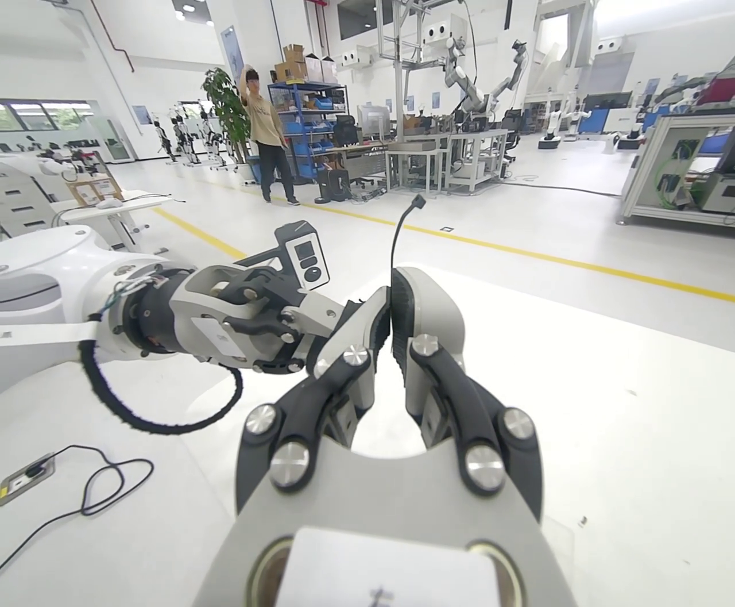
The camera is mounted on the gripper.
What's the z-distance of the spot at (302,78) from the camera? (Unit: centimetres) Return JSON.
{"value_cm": 420.4}
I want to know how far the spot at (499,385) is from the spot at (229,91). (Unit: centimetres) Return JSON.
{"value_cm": 595.9}
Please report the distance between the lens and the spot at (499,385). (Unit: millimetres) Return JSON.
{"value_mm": 385}
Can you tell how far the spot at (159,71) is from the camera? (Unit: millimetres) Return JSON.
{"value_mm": 5164}
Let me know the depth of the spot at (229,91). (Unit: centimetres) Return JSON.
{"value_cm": 433.5}
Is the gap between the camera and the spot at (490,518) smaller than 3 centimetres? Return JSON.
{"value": false}
